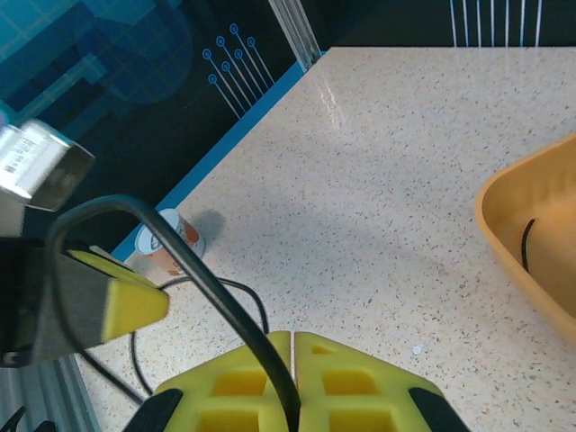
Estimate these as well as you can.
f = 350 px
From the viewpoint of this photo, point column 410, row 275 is 35 cm away.
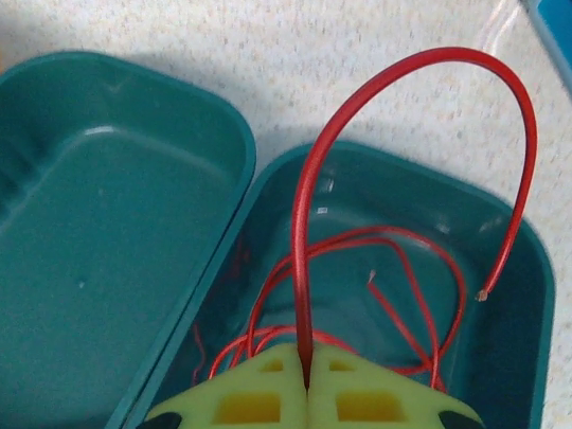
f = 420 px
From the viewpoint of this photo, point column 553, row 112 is 34 cm away.
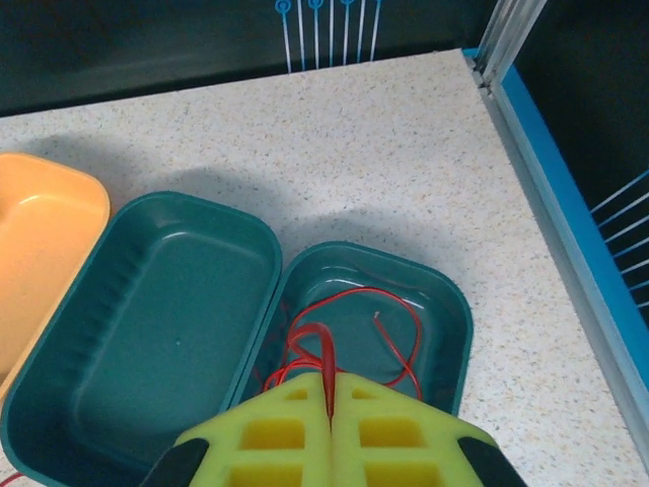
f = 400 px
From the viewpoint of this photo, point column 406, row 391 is 36 cm away.
